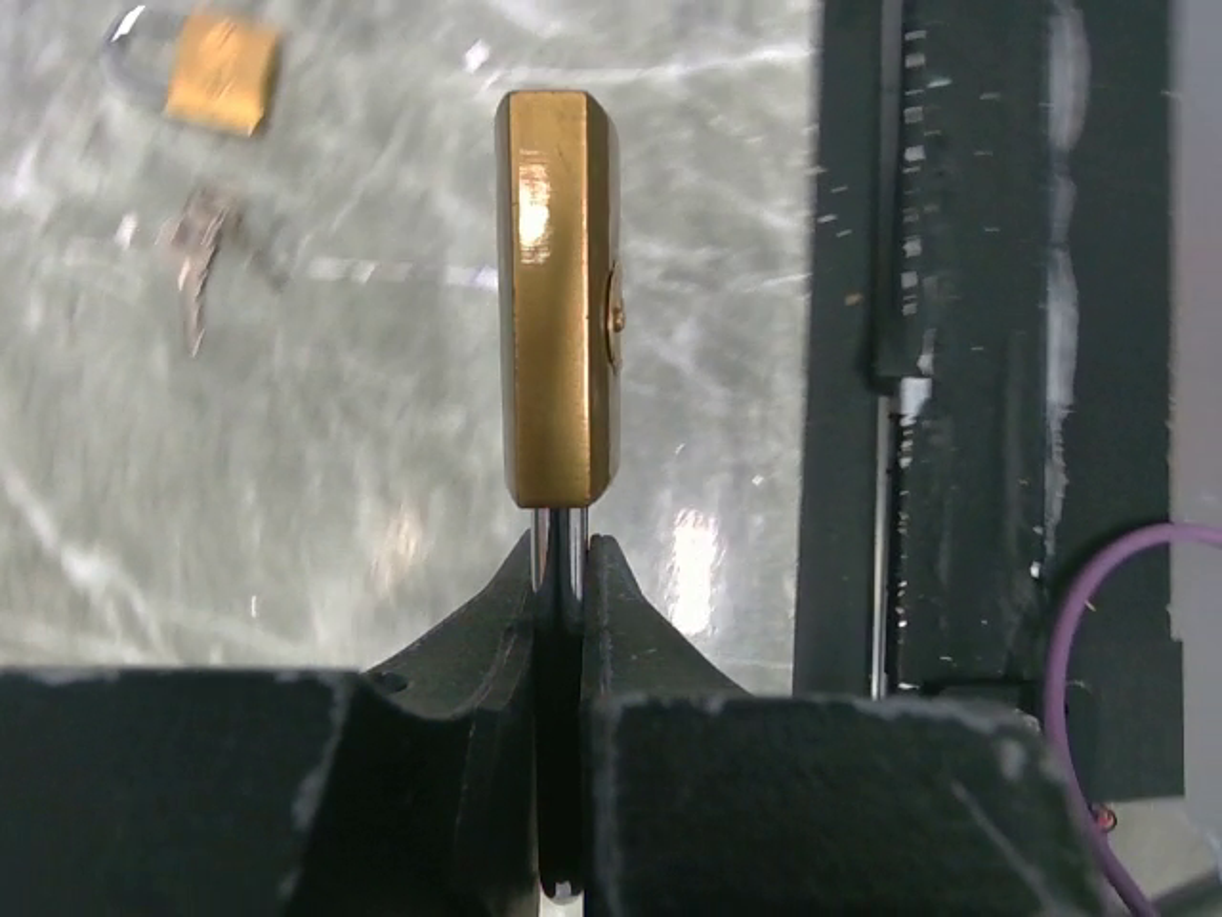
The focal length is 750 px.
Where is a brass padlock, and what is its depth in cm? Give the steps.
Position in the image: (558, 157)
Endpoints: (554, 93), (568, 509)
Size in pixels = √((568 - 554)² + (509 - 93)²) = 416 px
True size ≈ 4.5 cm
Distance = focal length · true size / size in pixels = 750 · 4.5 / 416 = 8.1 cm
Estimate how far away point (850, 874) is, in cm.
2.9
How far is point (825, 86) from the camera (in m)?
0.30
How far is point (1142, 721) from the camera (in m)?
0.30
